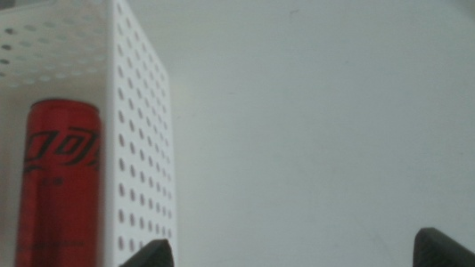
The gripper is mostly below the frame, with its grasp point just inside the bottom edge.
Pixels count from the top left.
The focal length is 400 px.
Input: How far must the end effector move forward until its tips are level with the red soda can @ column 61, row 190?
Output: 0.169 m
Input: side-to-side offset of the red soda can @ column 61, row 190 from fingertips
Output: left: 0.167 m
